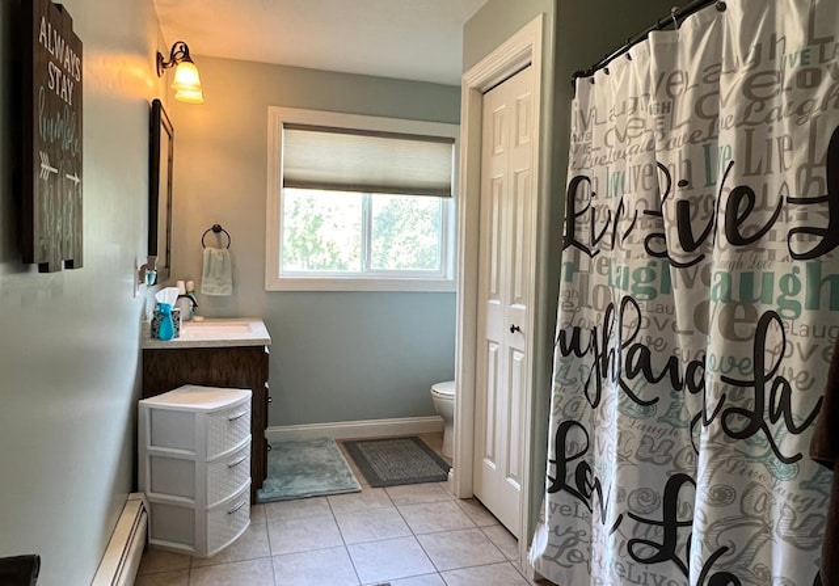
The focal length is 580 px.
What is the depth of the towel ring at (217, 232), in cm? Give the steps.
Opposite edges: (201, 236), (231, 236)
Real size ≈ 18.5 cm
Apparent size = 231 − 201 = 30 px
Depth = focal length × real size ÷ apparent size = 580 × 18.5 ÷ 30 = 357.7 cm
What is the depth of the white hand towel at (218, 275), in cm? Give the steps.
Opposite edges: (216, 248), (216, 296)
Real size ≈ 29.2 cm
Apparent size = 296 − 248 = 48 px
Depth = focal length × real size ÷ apparent size = 580 × 29.2 ÷ 48 = 352.8 cm
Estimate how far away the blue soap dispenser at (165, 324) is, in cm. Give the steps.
Opposite edges: (166, 302), (165, 340)
Real size ≈ 17.7 cm
Apparent size = √((166 − 165)² + (340 − 302)²) = 38 px
Depth = focal length × real size ÷ apparent size = 580 × 17.7 ÷ 38 = 270.2 cm
